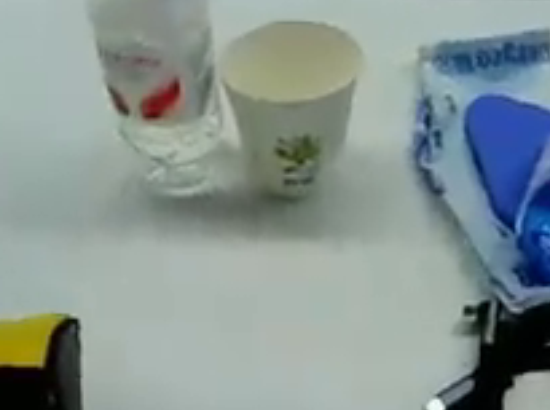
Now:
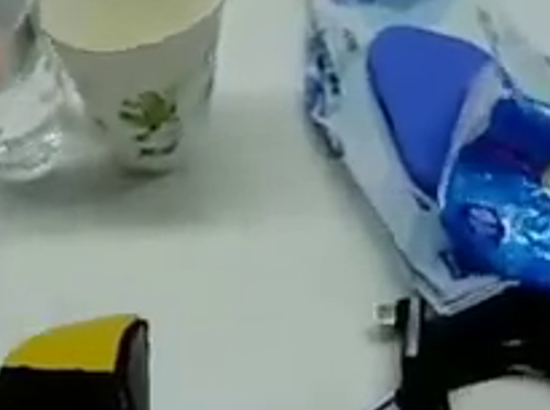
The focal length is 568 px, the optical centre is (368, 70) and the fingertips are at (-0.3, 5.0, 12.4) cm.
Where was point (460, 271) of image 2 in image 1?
[529, 282]
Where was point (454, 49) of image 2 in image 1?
[535, 114]
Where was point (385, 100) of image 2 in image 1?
[477, 152]
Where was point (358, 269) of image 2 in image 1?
[449, 278]
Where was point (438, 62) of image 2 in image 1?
[521, 124]
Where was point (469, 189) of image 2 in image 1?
[539, 221]
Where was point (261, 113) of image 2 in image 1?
[379, 157]
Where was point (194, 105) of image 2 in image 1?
[331, 148]
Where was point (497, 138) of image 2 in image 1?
out of view
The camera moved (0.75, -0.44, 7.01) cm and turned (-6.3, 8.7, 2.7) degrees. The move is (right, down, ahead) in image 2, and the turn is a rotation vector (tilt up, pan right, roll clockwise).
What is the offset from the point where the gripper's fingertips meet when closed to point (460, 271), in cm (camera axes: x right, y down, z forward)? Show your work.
Match in image 1: (529, 282)
Lens distortion: too large to triangulate
Estimated depth ≈ 19.8 cm
Right of the camera ≈ 3.4 cm
Down from the camera ≈ 7.4 cm
From the fingertips = (right, down, depth) - fingertips = (3.4, 7.4, 19.8) - (-0.3, 5.0, 12.4) = (3.7, 2.4, 7.4) cm
Would closing now pinch that exact spot? no
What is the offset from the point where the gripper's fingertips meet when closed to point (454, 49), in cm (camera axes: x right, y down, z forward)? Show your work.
Match in image 1: (535, 114)
Lens distortion: small
Without the rotation = (535, 114) rotated by (6.3, -8.7, -2.7) degrees = (445, 45)
Shift in x = 445 - 454 = -9 px, too small to triangulate
Estimated depth ≈ 30.3 cm
Right of the camera = (x - centre x) * depth / focal length = (454 - 368) * 30.3 / 568 = 4.6 cm
Down from the camera = (y - centre y) * depth / focal length = (49 - 70) * 30.3 / 568 = -1.1 cm
From the fingertips = (right, down, depth) - fingertips = (4.6, -1.1, 30.3) - (-0.3, 5.0, 12.4) = (4.9, -6.1, 17.9) cm
Would closing now pinch that exact spot? no
